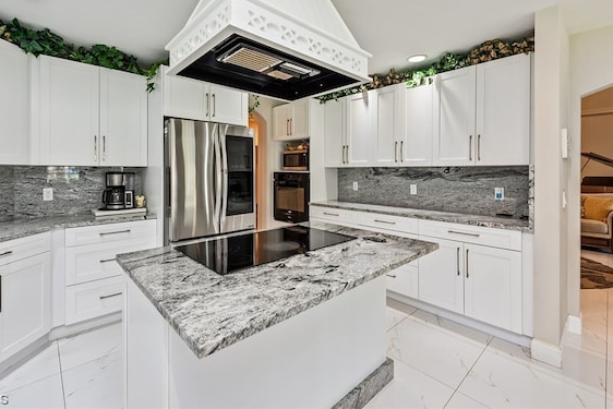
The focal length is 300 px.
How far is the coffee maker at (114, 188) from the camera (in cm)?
287.5
